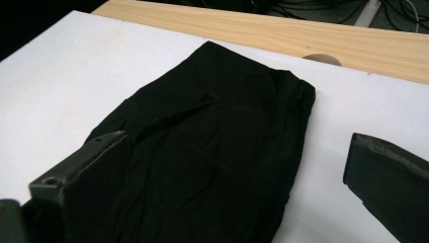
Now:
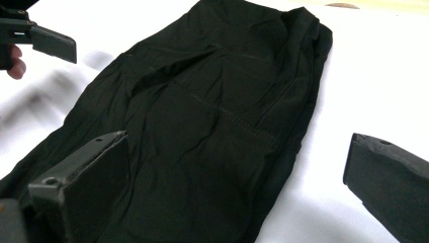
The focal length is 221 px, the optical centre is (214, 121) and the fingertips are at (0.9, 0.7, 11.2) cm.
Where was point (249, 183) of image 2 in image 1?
[244, 235]
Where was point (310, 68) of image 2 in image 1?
[295, 125]
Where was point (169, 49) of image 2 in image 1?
[170, 96]
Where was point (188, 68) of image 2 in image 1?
[188, 117]
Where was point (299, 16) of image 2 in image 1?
[286, 79]
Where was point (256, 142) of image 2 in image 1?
[250, 196]
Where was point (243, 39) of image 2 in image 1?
[237, 90]
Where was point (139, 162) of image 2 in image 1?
[143, 209]
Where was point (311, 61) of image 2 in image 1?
[296, 118]
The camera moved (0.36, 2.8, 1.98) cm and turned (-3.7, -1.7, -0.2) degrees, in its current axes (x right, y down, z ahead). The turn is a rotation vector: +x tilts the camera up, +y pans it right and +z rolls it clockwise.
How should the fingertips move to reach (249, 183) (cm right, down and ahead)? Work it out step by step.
Same point in image 1: (244, 235)
Lens distortion: small
Without the rotation = (244, 235) rotated by (3.7, 1.7, 0.2) degrees = (249, 218)
Disparity in y = 218 - 183 = 35 px
Pixels from centre = 218 - 121 = 97 px
Depth = (focal length * move down - pixels from centre * move ahead) / disparity = (221 * 2.8 - 97 * 1.98) / 35 = (618.8 - 192.06) / 35 = 426.74 / 35 = 12.2 cm
Right of the camera = (x - centre x) * depth / focal length = (249 - 214) * 12.2 / 221 = 1.9 cm
Down from the camera = (y - centre y) * depth / focal length = (183 - 121) * 12.2 / 221 = 3.4 cm
Offset = (right, down, depth) - fingertips = (1.9, 3.4, 12.2) - (0.9, 0.7, 11.2) = (1.0, 2.7, 1.0) cm
Between the fingers? no
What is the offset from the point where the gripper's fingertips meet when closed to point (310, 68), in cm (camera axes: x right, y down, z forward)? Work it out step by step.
Same point in image 1: (295, 125)
Lens distortion: small
Without the rotation = (295, 125) rotated by (3.7, 1.7, 0.2) degrees = (303, 111)
Disparity in y = 111 - 68 = 43 px
Pixels from centre = 111 - 121 = -10 px
Depth = (focal length * move down - pixels from centre * move ahead) / disparity = (221 * 2.8 - (-10) * 1.98) / 43 = (618.8 - (-19.8)) / 43 = 638.6 / 43 = 14.9 cm
Right of the camera = (x - centre x) * depth / focal length = (310 - 214) * 14.9 / 221 = 6.5 cm
Down from the camera = (y - centre y) * depth / focal length = (68 - 121) * 14.9 / 221 = -3.6 cm
Offset = (right, down, depth) - fingertips = (6.5, -3.6, 14.9) - (0.9, 0.7, 11.2) = (5.6, -4.3, 3.7) cm
Between the fingers? no
